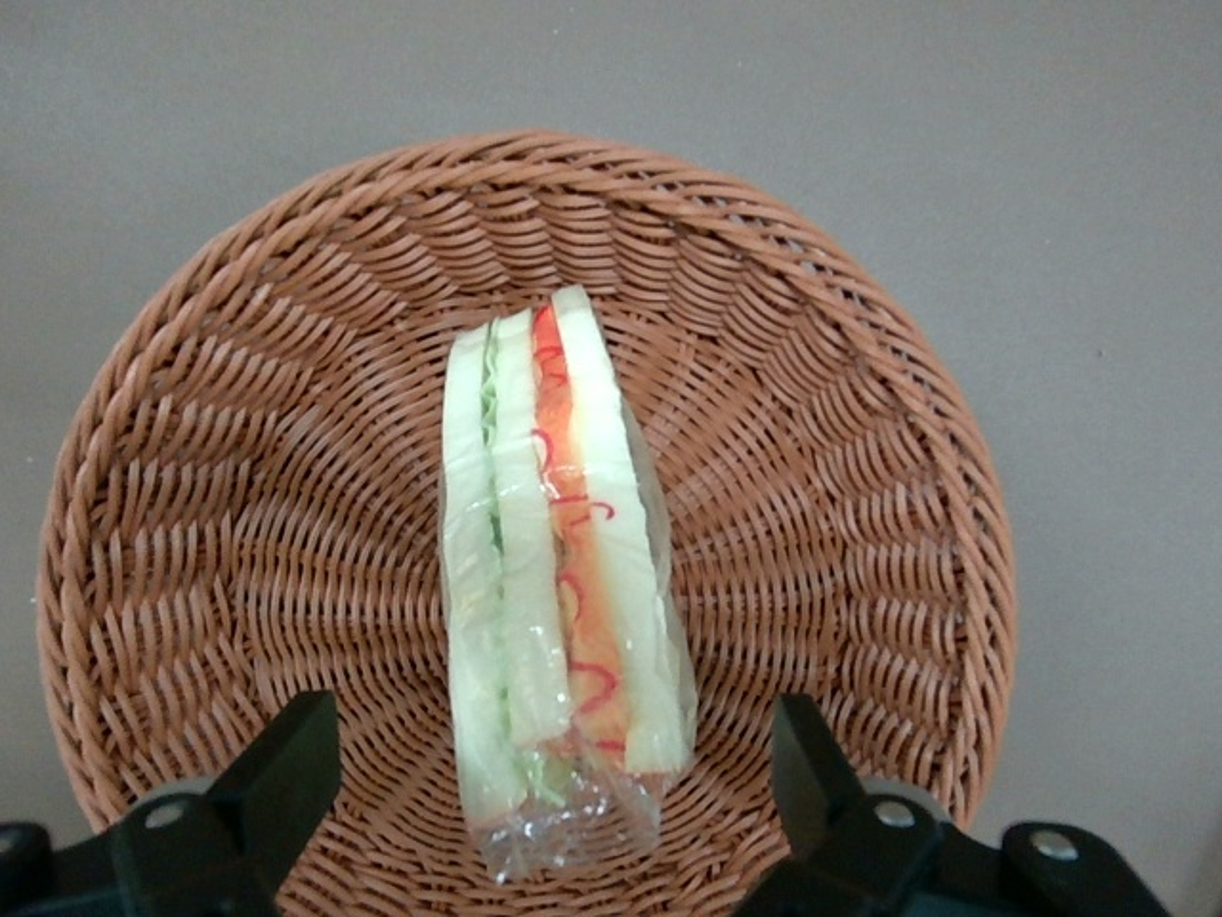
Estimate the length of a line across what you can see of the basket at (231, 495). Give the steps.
Physical span ≈ 28.3 cm
Opposite edges: (44, 524), (1007, 524)
Span in pixels = 1007 − 44 = 963 px
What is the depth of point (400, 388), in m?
0.25
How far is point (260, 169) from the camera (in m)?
0.26
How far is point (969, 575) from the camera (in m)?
0.21
